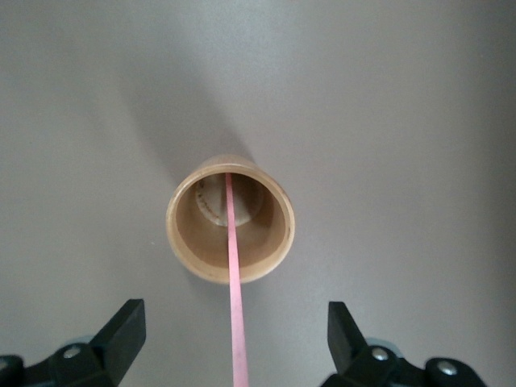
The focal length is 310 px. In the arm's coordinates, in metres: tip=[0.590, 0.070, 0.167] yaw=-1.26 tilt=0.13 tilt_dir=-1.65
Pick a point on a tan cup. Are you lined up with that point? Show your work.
Tan cup: at (268, 243)
Spot straight below the gripper: (237, 291)
Error right in the picture ~ 0.026 m
Error up in the picture ~ 0.012 m
Picture right, in the arm's axes = (cos(yaw), sin(yaw)) = (cos(-1.26), sin(-1.26)) = (0.306, -0.952)
Picture up, in the arm's axes = (-sin(yaw), cos(yaw)) = (0.952, 0.306)
Move = error right * picture right + error up * picture up = 0.026 * (0.306, -0.952) + 0.012 * (0.952, 0.306) = (0.019, -0.021) m
Goal = tip + move = (0.590, 0.070) + (0.019, -0.021) = (0.609, 0.049) m
Length of the move = sqrt(0.019**2 + (-0.021)**2) = 0.028 m
Lined up (within 0.02 m)? 0.028 >= 0.02, so no
